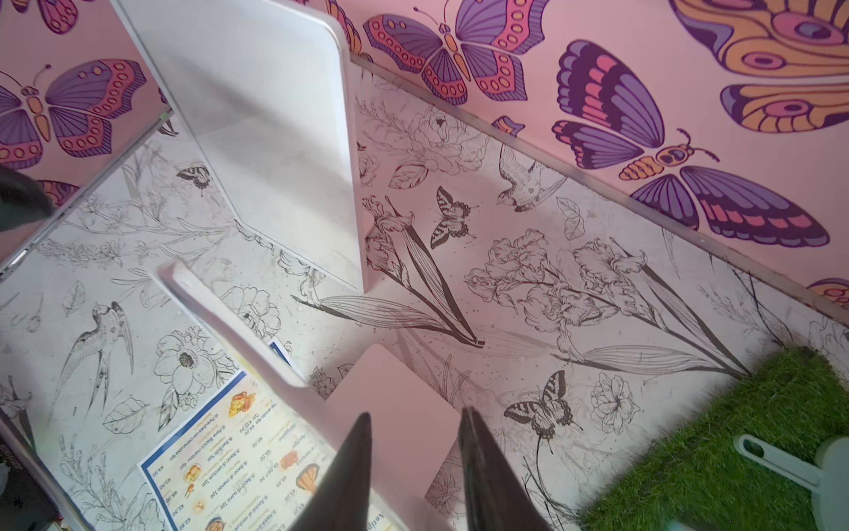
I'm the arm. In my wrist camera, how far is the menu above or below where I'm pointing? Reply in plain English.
Relative to where the jaws point in the wrist view, the menu is 29.2cm down.

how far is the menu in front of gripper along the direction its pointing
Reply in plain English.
Moving straight along its axis, the tool tip reaches the level of the menu after 15.4cm.

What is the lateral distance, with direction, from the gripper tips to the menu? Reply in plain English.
Measured sideways from the fingers, the position of the menu is 22.5cm left.

